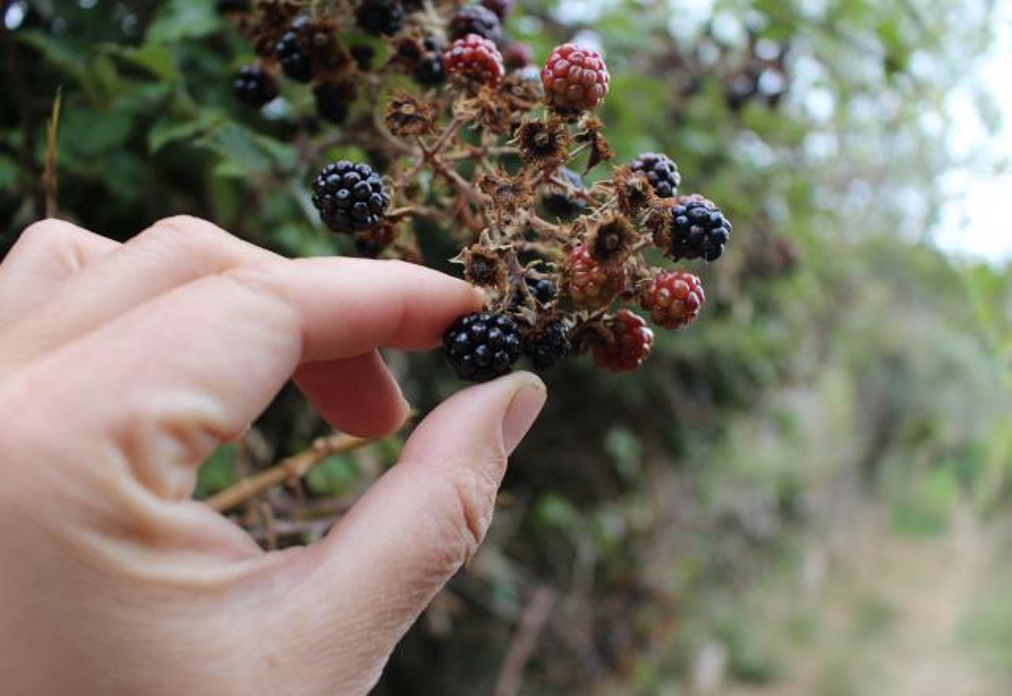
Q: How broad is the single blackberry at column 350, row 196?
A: Around 1.7 centimeters.
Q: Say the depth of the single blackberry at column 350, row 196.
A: Around 29.5 centimeters.
